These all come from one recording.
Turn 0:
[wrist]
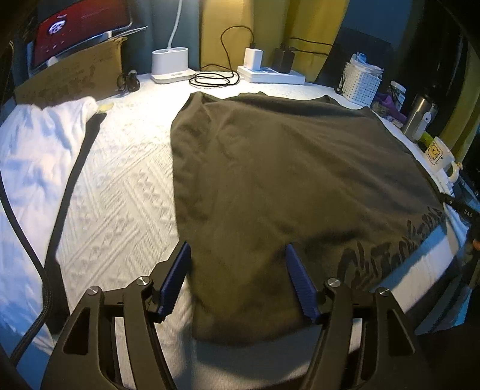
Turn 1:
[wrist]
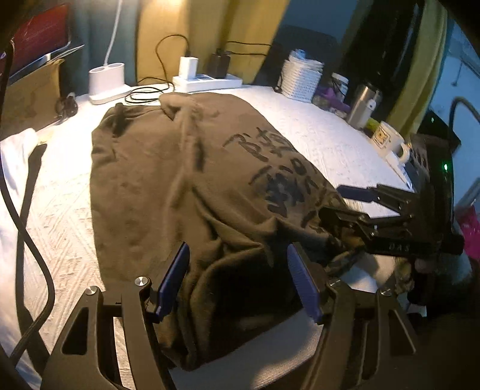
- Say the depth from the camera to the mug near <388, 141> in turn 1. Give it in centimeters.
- about 38.2cm
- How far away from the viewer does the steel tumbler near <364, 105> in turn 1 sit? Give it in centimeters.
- about 40.3cm
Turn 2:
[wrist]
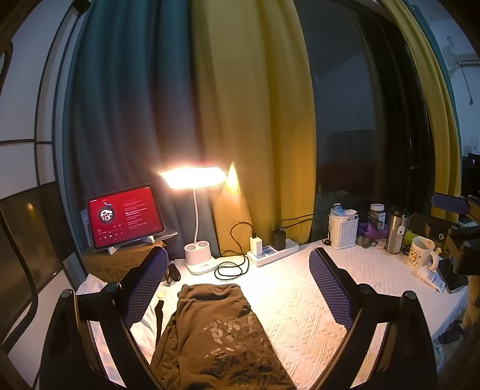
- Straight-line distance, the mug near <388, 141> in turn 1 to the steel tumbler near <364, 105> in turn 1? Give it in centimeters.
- about 12.7cm
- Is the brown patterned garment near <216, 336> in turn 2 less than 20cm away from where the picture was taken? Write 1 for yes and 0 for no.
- 0
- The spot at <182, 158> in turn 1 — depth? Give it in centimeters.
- about 18.6cm
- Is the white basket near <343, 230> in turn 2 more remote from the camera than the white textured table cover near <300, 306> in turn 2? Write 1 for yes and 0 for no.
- 1
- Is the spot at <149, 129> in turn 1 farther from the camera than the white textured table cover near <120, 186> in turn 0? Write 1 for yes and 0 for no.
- 1
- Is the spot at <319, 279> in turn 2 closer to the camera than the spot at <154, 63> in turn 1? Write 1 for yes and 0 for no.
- 1
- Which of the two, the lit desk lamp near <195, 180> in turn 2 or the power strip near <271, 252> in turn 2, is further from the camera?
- the power strip
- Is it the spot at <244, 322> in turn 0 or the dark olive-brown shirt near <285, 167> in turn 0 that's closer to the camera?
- the spot at <244, 322> in turn 0
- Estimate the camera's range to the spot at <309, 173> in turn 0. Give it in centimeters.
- about 17.9cm
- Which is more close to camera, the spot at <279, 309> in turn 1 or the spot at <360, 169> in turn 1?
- the spot at <279, 309> in turn 1
